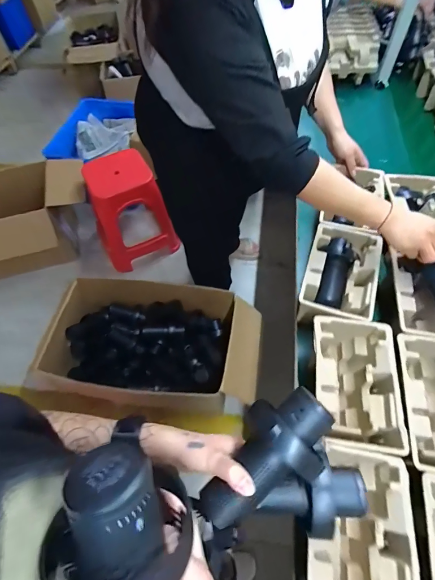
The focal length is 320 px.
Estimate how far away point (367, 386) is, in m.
0.538
